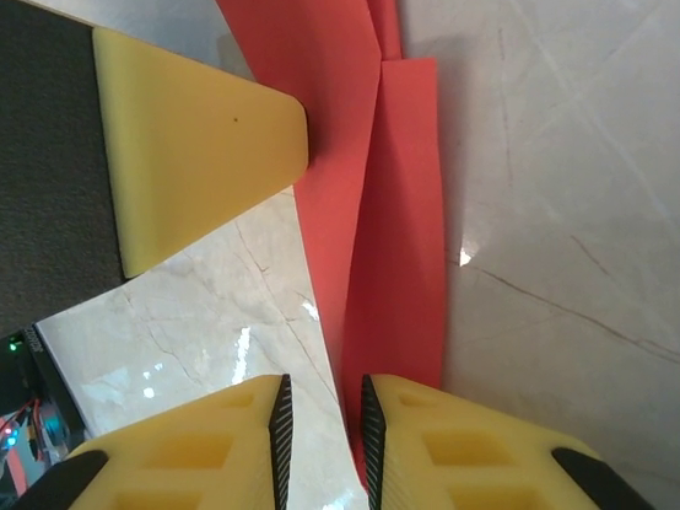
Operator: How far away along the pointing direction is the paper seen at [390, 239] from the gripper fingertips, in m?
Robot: approx. 0.010 metres
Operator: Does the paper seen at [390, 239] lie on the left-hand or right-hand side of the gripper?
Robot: right
